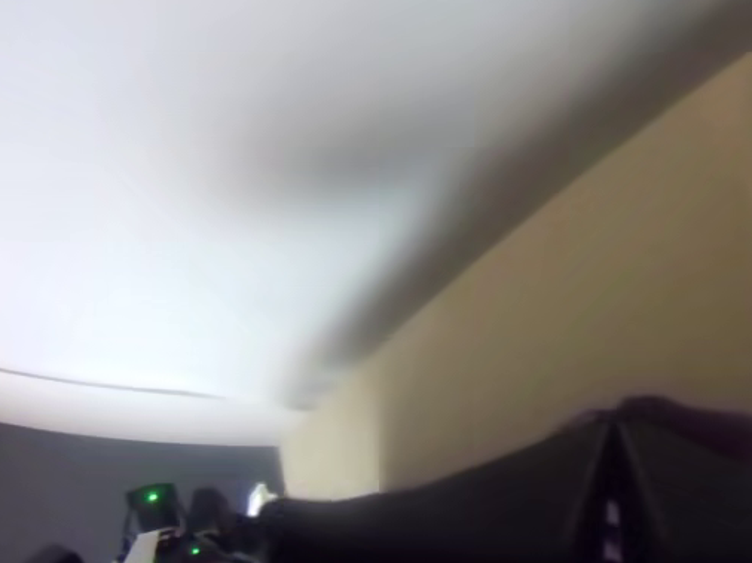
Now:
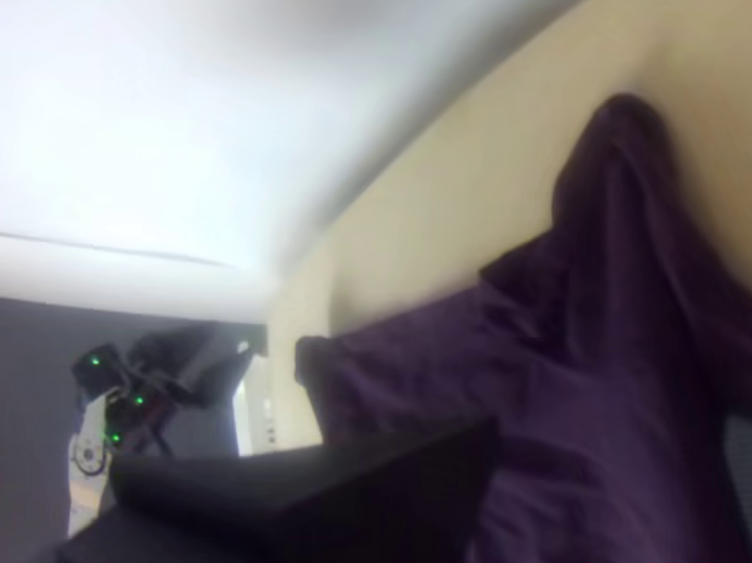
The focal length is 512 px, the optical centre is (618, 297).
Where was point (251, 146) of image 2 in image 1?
[249, 301]
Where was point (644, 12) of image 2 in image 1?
[627, 215]
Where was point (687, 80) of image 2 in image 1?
[676, 293]
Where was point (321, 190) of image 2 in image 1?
[321, 334]
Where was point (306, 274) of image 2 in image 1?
[323, 429]
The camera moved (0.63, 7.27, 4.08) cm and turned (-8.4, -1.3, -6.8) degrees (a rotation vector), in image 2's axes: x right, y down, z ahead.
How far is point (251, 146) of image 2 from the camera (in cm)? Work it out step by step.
Match in image 1: (249, 301)
Lens distortion: too large to triangulate
Depth ≈ 58.6 cm
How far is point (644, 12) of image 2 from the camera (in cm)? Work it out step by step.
Match in image 1: (627, 215)
Lens distortion: too large to triangulate
Depth ≈ 27.1 cm
